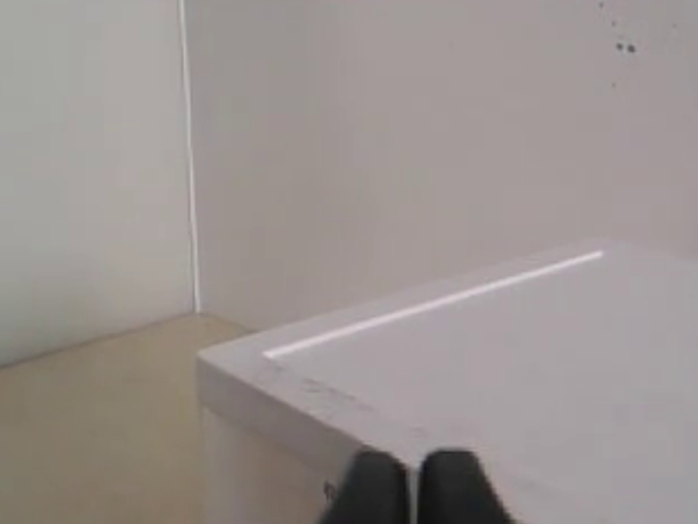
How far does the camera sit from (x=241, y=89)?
1.097m

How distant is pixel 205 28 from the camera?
1.123 metres

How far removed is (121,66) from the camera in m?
1.117

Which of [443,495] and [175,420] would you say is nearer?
[443,495]

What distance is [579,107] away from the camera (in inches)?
30.70

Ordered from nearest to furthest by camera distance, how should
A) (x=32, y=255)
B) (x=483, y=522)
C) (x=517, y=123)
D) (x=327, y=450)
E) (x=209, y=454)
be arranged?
(x=483, y=522) → (x=327, y=450) → (x=209, y=454) → (x=517, y=123) → (x=32, y=255)

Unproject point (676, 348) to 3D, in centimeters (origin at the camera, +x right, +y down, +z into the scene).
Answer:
(12.6, 3.3, 42.4)

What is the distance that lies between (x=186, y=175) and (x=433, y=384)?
84.5 cm

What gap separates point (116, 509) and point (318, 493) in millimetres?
456

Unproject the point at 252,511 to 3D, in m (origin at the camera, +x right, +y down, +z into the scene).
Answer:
(-0.034, 0.089, 0.409)

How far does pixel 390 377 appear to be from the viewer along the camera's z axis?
400 mm

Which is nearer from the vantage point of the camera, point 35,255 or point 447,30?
point 447,30

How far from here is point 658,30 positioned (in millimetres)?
715

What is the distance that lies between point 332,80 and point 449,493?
901 millimetres

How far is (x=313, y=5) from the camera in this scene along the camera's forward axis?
0.985 m

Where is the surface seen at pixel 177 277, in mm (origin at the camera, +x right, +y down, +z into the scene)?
(-184, 17, 1222)

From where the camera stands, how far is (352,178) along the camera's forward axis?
0.993 m

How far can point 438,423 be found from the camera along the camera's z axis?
360 mm

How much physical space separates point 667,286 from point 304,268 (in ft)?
1.987

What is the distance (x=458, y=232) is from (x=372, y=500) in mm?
803

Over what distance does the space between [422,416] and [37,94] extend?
78.5 cm

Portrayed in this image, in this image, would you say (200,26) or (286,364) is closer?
(286,364)

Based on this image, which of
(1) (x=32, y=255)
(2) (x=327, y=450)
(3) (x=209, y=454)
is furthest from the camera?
(1) (x=32, y=255)
